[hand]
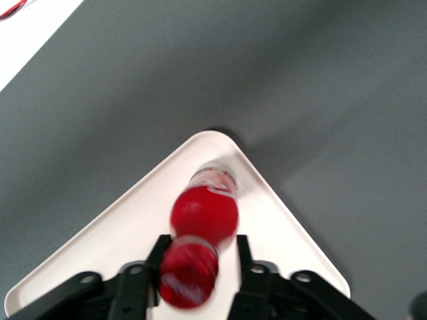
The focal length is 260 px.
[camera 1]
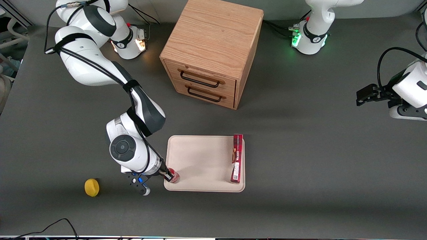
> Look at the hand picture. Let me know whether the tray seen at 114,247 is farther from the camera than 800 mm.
no
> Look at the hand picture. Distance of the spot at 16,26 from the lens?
305 mm
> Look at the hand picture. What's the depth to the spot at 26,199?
327 mm
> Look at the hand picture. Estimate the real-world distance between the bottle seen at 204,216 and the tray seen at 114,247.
217 mm
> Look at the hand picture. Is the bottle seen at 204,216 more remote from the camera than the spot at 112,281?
yes
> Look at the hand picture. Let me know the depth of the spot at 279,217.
301 mm
